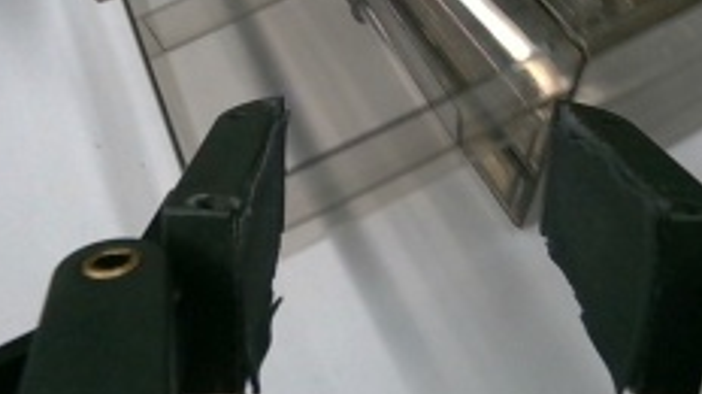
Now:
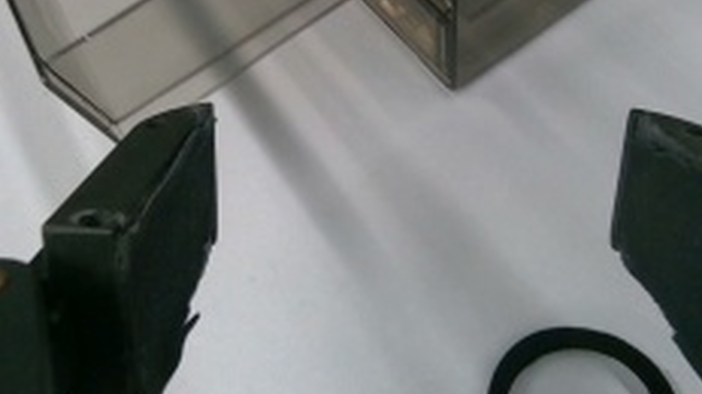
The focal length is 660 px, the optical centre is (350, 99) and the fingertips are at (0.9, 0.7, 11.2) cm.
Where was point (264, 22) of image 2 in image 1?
[379, 179]
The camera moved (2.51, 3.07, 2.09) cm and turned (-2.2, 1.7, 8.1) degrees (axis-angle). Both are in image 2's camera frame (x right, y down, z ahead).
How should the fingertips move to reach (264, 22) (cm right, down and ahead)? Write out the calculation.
In image 1: (379, 179)
Lens distortion: small
With the camera's turn undone = (379, 179) rotated by (2.2, -1.7, -8.1) degrees = (369, 150)
Shift in y = 150 - 22 = 128 px
Pixels from centre = 150 - 99 = 51 px
Depth = (focal length × move down - pixels from centre × move ahead) / shift = (660 × 3.07 - 51 × 2.09) / 128 = (2026.2 - 106.59) / 128 = 1919.61 / 128 = 15.0 cm
Right of the camera = (x - centre x) × depth / focal length = (264 - 350) × 15.0 / 660 = -2.0 cm
Down from the camera = (y - centre y) × depth / focal length = (22 - 99) × 15.0 / 660 = -1.8 cm
From the fingertips = (right, down, depth) - fingertips = (-2.0, -1.8, 15.0) - (0.9, 0.7, 11.2) = (-2.9, -2.5, 3.8) cm
Between the fingers? no
